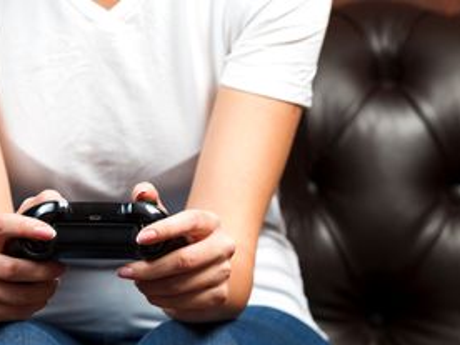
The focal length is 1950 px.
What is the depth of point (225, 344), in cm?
174.6
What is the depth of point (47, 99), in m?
1.96
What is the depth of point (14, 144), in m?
1.98
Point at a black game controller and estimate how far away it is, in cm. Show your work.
Pixel: (94, 232)
Endpoints: (7, 242), (184, 239)
Size in the image = √((184 − 7)² + (242 − 239)²) = 177 px
Physical size ≈ 15.3 cm
Depth = focal length × physical size / size in the image = 1950 × 15.3 / 177 = 168.6 cm
